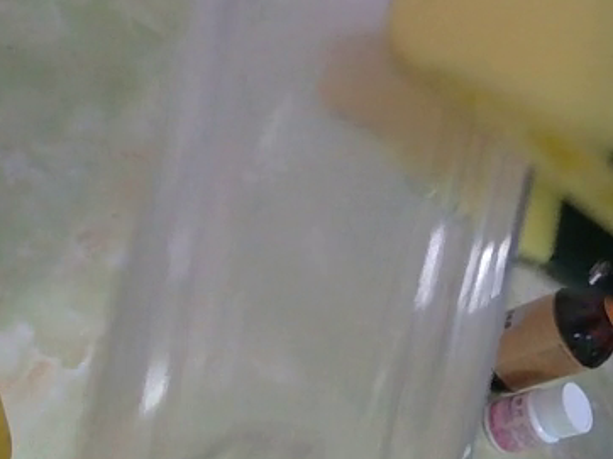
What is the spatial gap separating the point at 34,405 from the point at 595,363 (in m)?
0.27

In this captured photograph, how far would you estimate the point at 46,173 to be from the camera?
0.26 metres

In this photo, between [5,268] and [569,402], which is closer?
[5,268]

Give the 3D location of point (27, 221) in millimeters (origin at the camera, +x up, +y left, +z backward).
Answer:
(4, 103, -250)

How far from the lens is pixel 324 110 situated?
0.316ft

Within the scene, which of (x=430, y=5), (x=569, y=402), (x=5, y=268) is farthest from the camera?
(x=569, y=402)

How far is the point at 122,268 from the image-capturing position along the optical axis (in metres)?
0.27

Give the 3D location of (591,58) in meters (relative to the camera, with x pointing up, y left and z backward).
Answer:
(0.020, -0.033, -0.074)

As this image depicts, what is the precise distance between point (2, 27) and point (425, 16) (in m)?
0.24

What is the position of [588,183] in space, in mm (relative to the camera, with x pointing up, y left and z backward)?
(6, -38, -89)

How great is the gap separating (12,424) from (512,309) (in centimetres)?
26.8

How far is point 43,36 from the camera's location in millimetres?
287

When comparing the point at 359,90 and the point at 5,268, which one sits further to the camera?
the point at 5,268

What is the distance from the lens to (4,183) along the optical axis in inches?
9.85

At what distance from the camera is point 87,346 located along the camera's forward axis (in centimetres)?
24.6

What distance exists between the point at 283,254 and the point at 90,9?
25.7cm

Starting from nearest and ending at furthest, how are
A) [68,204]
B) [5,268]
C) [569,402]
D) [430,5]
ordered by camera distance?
1. [430,5]
2. [5,268]
3. [68,204]
4. [569,402]

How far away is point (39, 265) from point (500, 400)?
0.817 ft

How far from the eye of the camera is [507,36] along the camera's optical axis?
80mm

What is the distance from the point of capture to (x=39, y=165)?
0.26m

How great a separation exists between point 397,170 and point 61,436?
178mm

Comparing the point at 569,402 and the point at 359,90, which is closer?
the point at 359,90

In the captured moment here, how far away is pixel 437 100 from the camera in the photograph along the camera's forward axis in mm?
98
